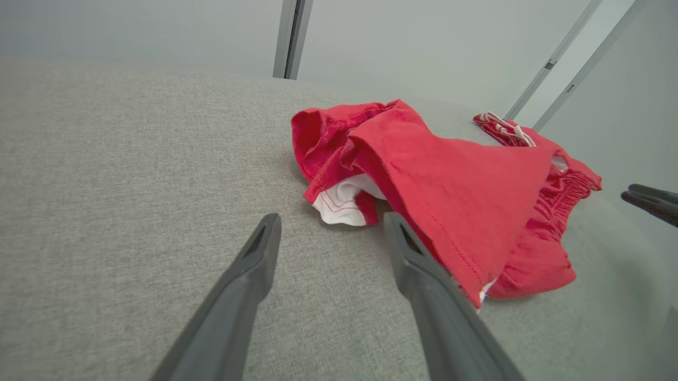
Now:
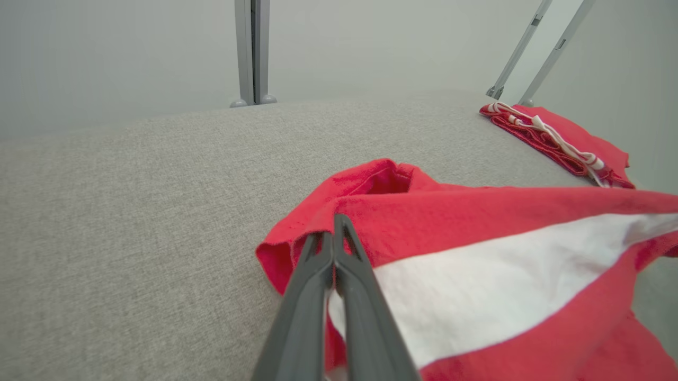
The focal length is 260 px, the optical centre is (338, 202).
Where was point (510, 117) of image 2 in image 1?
[497, 126]
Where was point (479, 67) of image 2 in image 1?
[491, 99]
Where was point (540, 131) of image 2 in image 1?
[519, 139]
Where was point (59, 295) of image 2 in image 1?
[141, 137]
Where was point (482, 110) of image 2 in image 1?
[475, 118]
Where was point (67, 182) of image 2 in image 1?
[146, 86]
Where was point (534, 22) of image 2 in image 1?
[547, 66]
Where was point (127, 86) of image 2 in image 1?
[181, 52]
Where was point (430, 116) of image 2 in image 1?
[429, 113]
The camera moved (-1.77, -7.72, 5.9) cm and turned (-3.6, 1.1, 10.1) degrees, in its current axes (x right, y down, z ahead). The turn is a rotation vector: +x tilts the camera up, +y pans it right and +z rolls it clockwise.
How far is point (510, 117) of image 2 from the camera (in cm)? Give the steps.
Match in image 1: (497, 126)
Lens distortion: small
With the camera's turn undone = (497, 126) rotated by (3.6, -1.1, -10.1) degrees = (477, 82)
Parallax in y = 82 − 117 = -35 px
Pixels from centre = 82 − 202 = -120 px
Depth = (focal length × move down − pixels from centre × move ahead) / parallax = (260 × (-7.72) − (-120) × 5.9) / (-35) = (-2007.2 − (-708)) / (-35) = -1299.2 / (-35) = 37.1 cm
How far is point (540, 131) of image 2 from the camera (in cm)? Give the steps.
Match in image 1: (519, 139)
Lens distortion: small
With the camera's turn undone = (519, 139) rotated by (3.6, -1.1, -10.1) degrees = (500, 92)
Parallax in x = 500 − 540 = -40 px
Pixels from centre = 500 − 338 = 162 px
Depth = (focal length × move right − pixels from centre × move ahead) / parallax = (260 × (-1.77) − 162 × 5.9) / (-40) = (-460.2 − 955.8) / (-40) = -1416 / (-40) = 35.4 cm
